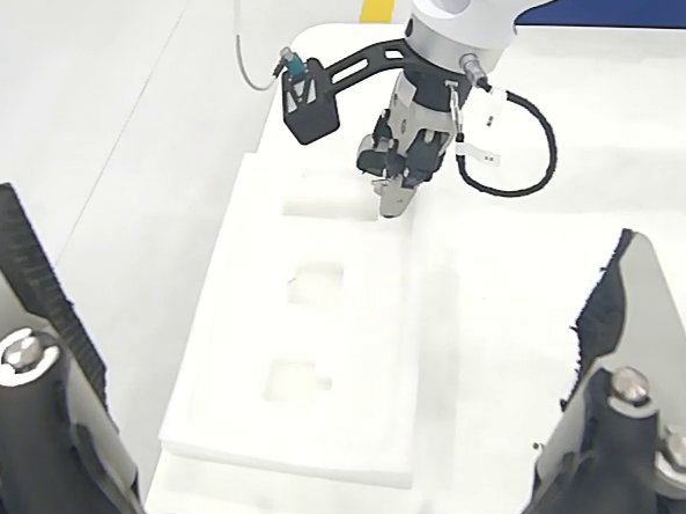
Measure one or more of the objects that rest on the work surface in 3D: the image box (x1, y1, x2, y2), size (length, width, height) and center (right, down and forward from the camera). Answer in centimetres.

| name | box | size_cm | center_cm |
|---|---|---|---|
| white foam tray | [160, 154, 420, 487] | [29.6, 19.4, 4.3] | [-2.9, 4.2, 51.6] |

